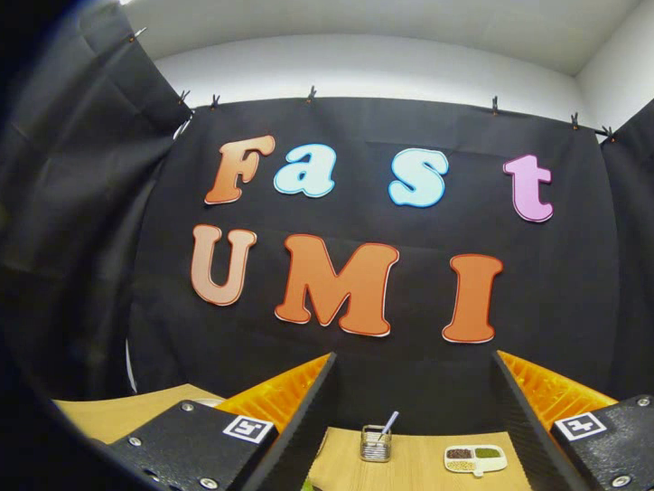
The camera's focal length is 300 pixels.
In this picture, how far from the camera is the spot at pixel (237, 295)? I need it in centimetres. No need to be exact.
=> about 94cm
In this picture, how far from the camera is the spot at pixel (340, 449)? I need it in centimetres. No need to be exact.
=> about 57cm
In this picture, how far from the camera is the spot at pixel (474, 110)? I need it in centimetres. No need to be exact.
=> about 95cm
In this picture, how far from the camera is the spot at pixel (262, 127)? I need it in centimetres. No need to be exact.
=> about 120cm
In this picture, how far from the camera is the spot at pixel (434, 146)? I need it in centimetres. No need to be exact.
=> about 93cm
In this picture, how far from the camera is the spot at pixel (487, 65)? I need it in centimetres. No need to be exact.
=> about 160cm
